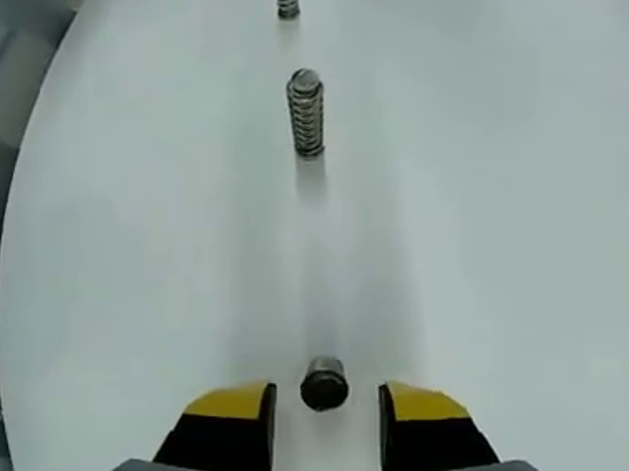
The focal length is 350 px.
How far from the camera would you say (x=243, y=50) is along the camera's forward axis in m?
0.214

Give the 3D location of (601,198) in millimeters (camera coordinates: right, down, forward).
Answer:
(194, -25, 179)

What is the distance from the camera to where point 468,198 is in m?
0.180

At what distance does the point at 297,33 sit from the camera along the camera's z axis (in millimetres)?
217

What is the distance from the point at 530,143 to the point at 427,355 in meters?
0.148

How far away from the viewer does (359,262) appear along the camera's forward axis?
0.172 metres

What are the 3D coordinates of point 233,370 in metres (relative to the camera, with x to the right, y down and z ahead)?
(-0.040, 0.066, 0.159)

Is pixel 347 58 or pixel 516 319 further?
pixel 347 58

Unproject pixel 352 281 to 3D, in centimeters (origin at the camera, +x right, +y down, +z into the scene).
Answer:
(1.9, 2.2, 17.0)

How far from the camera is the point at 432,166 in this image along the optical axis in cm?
18.6

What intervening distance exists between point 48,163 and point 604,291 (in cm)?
38.3

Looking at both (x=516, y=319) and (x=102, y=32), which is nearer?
(x=516, y=319)

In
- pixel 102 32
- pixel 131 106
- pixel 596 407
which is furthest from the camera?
pixel 102 32

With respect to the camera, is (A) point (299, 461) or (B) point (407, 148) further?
(B) point (407, 148)

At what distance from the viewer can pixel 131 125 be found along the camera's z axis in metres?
0.200

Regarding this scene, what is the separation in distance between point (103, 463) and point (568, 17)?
20.51 inches

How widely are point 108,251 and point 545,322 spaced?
0.249 metres

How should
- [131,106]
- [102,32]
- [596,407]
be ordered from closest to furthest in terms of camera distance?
[596,407]
[131,106]
[102,32]

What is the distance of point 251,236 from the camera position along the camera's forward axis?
0.177 meters

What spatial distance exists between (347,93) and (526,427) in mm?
220

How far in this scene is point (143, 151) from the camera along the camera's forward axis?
0.194 meters

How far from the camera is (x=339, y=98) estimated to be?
199 mm

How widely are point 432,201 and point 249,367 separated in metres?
0.126
